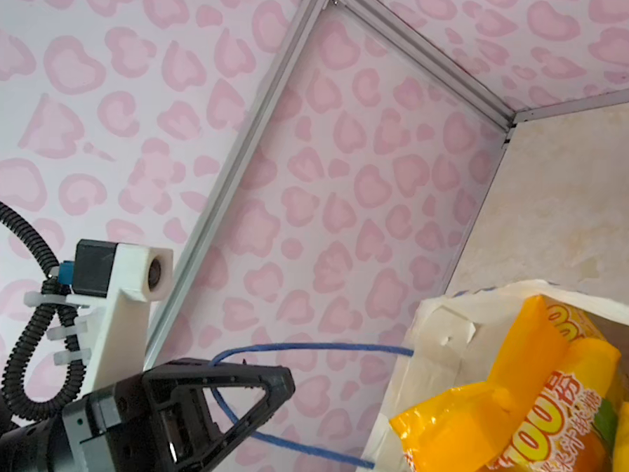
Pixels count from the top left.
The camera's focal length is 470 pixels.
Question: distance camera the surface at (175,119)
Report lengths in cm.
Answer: Estimated at 74.2 cm.

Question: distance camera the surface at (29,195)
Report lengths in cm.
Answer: Estimated at 71.0 cm.

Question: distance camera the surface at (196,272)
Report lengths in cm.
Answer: Estimated at 73.3 cm.

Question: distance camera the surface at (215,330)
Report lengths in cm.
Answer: Estimated at 78.8 cm.

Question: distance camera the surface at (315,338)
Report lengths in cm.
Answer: Estimated at 82.8 cm.

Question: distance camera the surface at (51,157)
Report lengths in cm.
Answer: Estimated at 71.1 cm.

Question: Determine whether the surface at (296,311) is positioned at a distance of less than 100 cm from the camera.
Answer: Yep.

